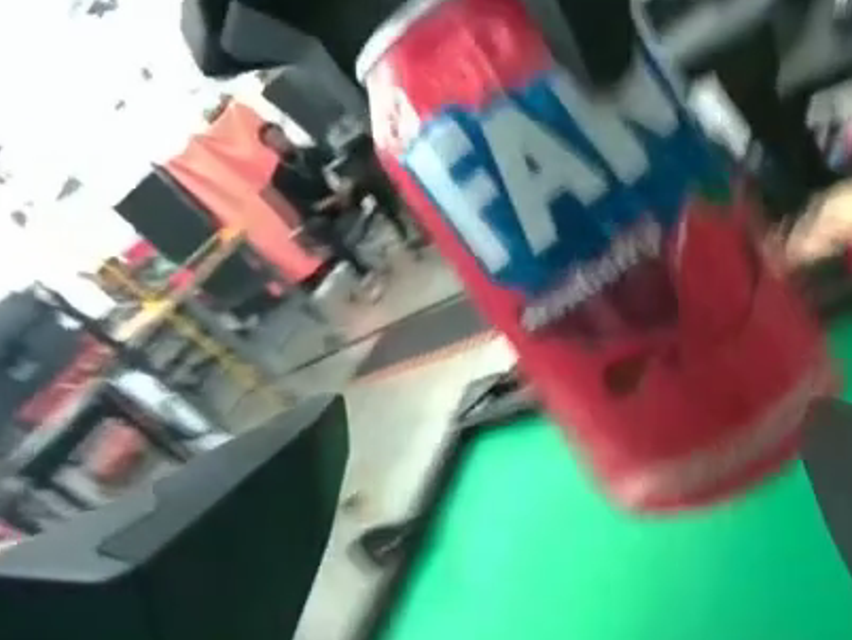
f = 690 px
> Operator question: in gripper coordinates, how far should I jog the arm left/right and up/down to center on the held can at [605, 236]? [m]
right 0.007 m and up 0.023 m
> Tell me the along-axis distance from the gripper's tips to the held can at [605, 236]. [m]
roughly 0.033 m
